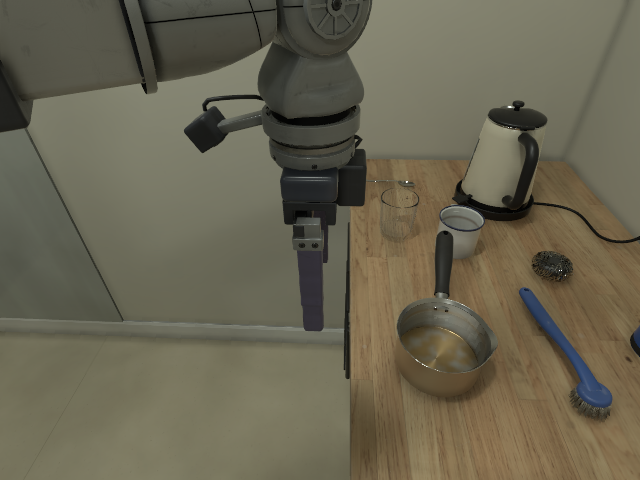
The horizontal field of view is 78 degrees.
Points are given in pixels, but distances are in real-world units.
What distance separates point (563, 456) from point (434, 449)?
165 millimetres

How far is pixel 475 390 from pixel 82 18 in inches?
24.43

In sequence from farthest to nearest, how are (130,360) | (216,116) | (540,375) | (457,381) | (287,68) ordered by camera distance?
(130,360) > (540,375) > (457,381) > (216,116) > (287,68)

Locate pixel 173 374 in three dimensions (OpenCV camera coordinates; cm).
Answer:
(-61.2, 56.2, 163.8)

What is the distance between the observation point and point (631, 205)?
0.87 metres

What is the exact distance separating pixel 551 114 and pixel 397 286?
71.7 cm

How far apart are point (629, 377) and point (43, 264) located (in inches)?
71.69

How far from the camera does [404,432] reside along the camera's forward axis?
53.7 centimetres

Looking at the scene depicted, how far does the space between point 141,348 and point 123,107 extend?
1084 mm

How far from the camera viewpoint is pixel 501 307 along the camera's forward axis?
0.71 m

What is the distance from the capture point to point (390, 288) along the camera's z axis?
0.75 metres

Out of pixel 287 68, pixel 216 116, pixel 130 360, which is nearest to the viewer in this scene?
pixel 287 68

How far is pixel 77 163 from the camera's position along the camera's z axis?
1.25 meters

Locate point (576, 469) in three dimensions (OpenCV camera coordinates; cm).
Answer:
(32.5, 29.1, 49.7)

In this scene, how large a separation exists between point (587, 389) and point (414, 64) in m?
0.81

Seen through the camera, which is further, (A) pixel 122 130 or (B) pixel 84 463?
(B) pixel 84 463

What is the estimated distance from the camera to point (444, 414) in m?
0.56

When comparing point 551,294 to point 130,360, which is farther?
point 130,360

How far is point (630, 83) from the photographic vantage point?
34.79 inches

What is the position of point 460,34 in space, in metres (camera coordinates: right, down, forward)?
(0.343, -0.502, 0.958)

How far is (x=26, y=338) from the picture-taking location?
1795 millimetres

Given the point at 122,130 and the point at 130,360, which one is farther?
the point at 130,360

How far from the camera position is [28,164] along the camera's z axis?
1.25 metres
